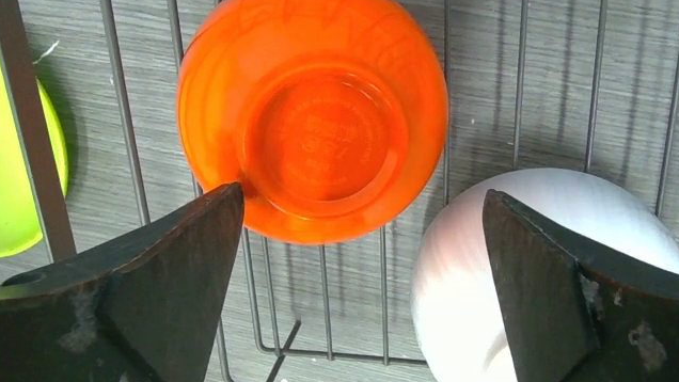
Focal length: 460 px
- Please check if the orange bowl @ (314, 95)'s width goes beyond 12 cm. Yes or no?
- no
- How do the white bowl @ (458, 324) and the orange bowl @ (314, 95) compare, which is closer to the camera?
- the orange bowl
